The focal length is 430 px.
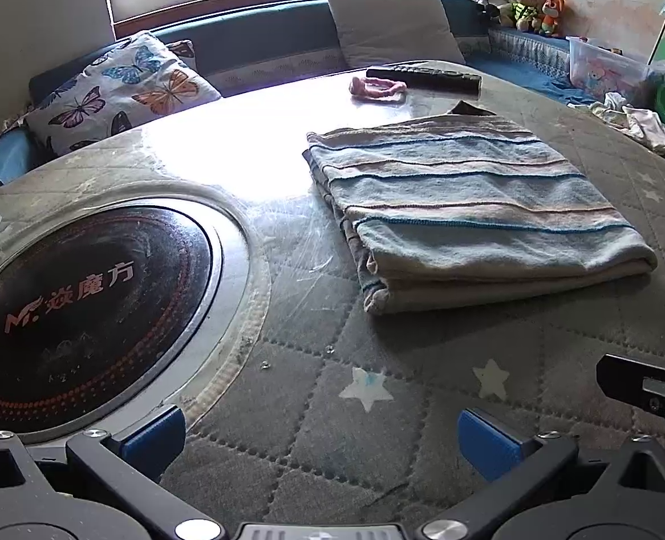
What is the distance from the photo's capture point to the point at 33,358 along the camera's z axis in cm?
21.7

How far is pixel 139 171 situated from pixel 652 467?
0.450 m

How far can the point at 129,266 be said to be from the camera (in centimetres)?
28.0

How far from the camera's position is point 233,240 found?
0.290m

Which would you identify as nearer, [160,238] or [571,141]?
[160,238]

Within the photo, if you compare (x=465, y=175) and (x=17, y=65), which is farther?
(x=17, y=65)

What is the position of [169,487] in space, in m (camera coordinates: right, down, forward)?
(-0.069, 0.091, 0.153)

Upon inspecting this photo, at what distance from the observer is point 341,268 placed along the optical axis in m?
0.254

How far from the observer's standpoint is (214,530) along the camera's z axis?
0.058 meters

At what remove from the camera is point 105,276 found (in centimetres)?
27.4

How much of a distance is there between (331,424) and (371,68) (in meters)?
0.541

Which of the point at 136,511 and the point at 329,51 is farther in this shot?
the point at 329,51

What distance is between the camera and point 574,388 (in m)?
0.175

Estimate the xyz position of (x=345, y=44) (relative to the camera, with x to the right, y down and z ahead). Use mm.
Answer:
(66, -1049, 1773)

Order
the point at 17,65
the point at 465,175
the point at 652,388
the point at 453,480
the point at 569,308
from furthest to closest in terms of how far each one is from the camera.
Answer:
1. the point at 17,65
2. the point at 465,175
3. the point at 569,308
4. the point at 453,480
5. the point at 652,388

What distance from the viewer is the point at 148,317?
0.238 meters

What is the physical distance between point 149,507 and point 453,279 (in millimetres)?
174

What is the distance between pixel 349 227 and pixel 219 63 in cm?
170.0

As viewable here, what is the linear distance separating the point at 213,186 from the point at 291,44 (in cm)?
166.0

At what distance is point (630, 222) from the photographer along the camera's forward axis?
27.8 cm

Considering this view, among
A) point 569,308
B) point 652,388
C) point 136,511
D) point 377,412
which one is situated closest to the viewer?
point 136,511

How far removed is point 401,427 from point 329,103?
1.407 ft

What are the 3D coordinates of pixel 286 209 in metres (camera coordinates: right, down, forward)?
(-0.034, -0.045, 0.309)
